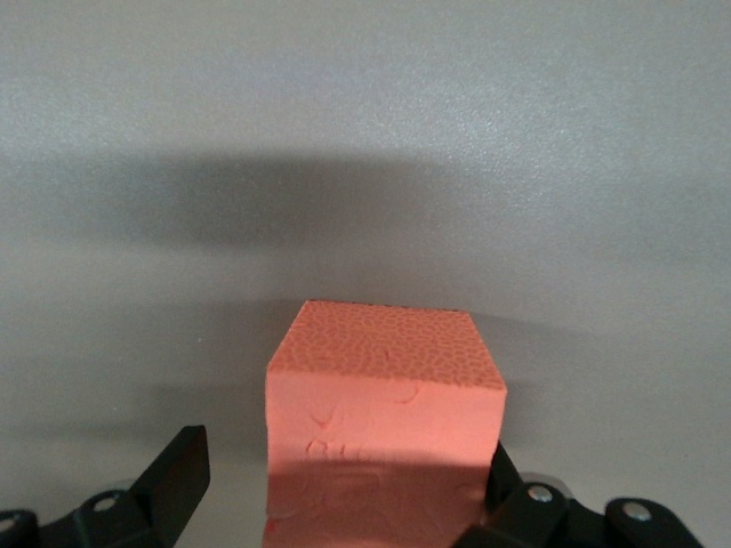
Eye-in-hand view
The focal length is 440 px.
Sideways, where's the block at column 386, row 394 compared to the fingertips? Right: 1.5cm
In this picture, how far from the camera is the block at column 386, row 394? 11.1cm
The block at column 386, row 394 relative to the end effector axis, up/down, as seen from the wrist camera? Up: 3.6cm
